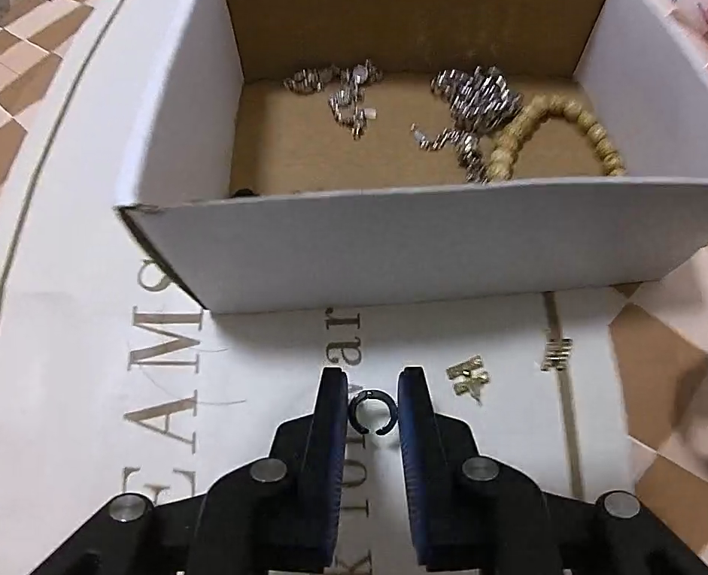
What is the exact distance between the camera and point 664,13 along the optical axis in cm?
12.7

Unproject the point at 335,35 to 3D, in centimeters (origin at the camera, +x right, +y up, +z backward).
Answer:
(-0.9, 11.0, -18.1)

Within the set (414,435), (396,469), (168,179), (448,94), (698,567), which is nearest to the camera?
(698,567)

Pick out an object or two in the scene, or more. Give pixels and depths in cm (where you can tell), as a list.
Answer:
- small dark ring (369, 412)
- bead bracelet (560, 137)
- open white box (426, 245): 11.7 cm

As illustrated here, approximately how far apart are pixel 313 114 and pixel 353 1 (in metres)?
0.053

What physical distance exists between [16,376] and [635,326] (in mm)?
244

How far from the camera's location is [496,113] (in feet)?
0.602

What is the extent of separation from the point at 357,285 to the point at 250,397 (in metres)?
0.052

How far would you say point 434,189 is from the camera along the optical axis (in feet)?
0.305

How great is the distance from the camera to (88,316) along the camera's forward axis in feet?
0.517

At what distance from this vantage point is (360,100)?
0.195 metres

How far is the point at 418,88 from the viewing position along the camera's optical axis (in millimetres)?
198

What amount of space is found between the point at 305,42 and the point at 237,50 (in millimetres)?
31

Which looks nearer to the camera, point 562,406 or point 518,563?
point 518,563

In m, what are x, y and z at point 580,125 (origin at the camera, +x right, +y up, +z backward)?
(0.105, 0.074, -0.187)

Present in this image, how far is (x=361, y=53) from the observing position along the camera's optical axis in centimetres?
19.1

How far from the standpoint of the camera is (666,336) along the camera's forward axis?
0.497 feet

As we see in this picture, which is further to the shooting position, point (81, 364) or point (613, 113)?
point (613, 113)
